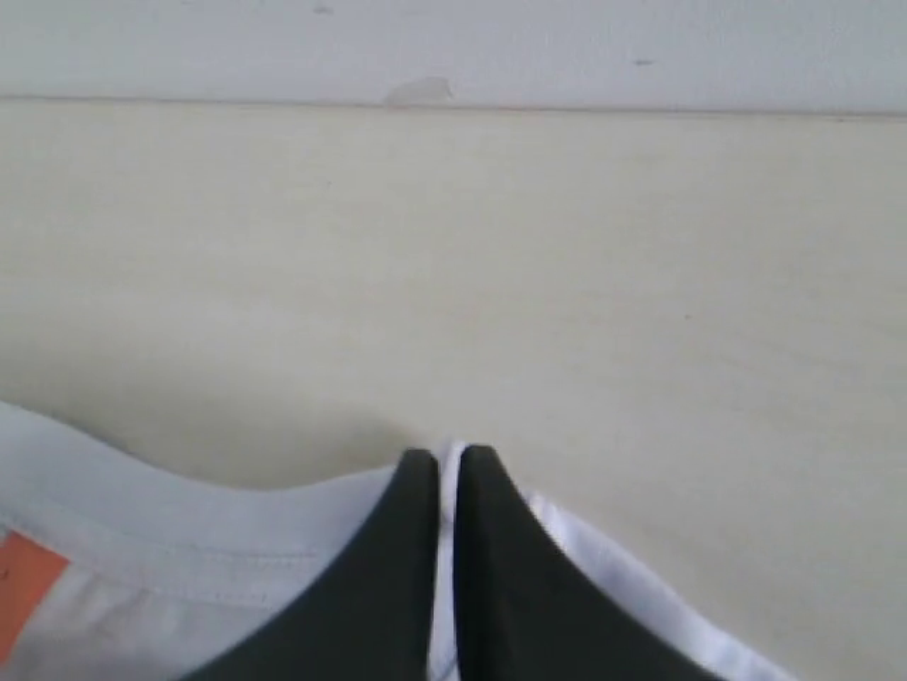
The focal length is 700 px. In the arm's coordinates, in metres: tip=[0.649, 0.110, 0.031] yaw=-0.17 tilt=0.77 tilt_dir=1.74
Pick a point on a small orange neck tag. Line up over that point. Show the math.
Small orange neck tag: pixel (30, 568)
Where the gripper would land: (484, 509)
Offset right in the image ≈ -0.104 m
Offset up in the image ≈ -0.012 m
Image right, in the arm's axes = (cos(yaw), sin(yaw)) = (cos(-0.17), sin(-0.17)) = (0.986, -0.169)
Image up, in the arm's axes = (-sin(yaw), cos(yaw)) = (0.169, 0.986)
Move = offset right · image right + offset up · image up = -0.104 · (0.986, -0.169) + (-0.012) · (0.169, 0.986) = (-0.105, 0.006) m
Goal = tip + move = (0.649, 0.110) + (-0.105, 0.006) = (0.544, 0.116) m
Distance to move = √((-0.105)² + 0.006²) = 0.105 m
Lined up before the move (within 0.02 m)? 0.105 ≥ 0.02, so no
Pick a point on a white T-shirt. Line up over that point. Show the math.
White T-shirt: pixel (165, 566)
Where the gripper would land: (484, 509)
Offset right in the image ≈ -0.071 m
Offset up in the image ≈ -0.011 m
Image right, in the arm's axes = (cos(yaw), sin(yaw)) = (cos(-0.17), sin(-0.17)) = (0.986, -0.169)
Image up, in the arm's axes = (-sin(yaw), cos(yaw)) = (0.169, 0.986)
Move = offset right · image right + offset up · image up = -0.071 · (0.986, -0.169) + (-0.011) · (0.169, 0.986) = (-0.072, 0.001) m
Goal = tip + move = (0.649, 0.110) + (-0.072, 0.001) = (0.577, 0.111) m
Distance to move = √((-0.072)² + 0.001²) = 0.072 m
Lined up before the move (within 0.02 m)? 0.072 ≥ 0.02, so no
